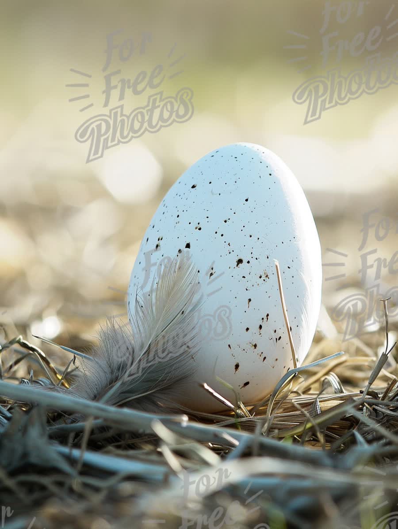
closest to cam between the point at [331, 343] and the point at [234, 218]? point at [234, 218]
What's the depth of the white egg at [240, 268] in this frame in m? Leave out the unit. 0.175
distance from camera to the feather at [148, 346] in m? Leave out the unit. 0.169
